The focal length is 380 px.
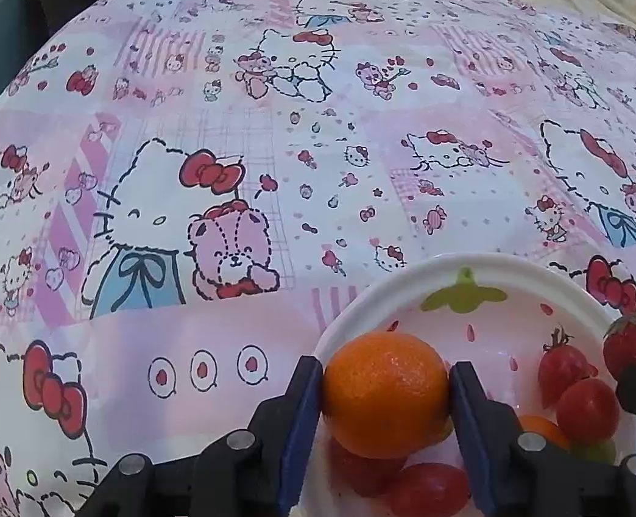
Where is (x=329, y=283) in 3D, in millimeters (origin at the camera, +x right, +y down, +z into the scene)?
(5, 12, 182)

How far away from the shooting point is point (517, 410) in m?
0.16

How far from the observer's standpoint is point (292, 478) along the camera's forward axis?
7.2 centimetres

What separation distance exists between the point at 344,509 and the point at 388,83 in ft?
1.02

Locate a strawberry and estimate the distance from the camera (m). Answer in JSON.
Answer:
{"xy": [366, 472], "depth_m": 0.129}

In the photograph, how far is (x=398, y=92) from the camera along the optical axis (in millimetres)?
292

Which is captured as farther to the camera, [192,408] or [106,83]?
[106,83]

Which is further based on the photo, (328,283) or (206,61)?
(206,61)

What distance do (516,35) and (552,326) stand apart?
1.312ft

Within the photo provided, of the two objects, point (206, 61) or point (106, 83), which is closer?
point (106, 83)

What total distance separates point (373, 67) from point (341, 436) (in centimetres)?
31.1

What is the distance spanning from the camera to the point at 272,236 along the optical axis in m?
0.19

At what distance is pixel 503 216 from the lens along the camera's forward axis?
0.695 feet

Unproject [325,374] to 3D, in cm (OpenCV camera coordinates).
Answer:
(0.2, 3.6, 11.3)

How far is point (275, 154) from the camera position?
0.24 meters

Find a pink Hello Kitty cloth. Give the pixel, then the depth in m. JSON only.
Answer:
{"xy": [198, 189], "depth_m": 0.216}

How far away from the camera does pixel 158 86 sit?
266 millimetres

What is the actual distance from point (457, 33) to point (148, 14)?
34.7cm

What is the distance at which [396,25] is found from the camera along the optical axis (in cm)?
36.4
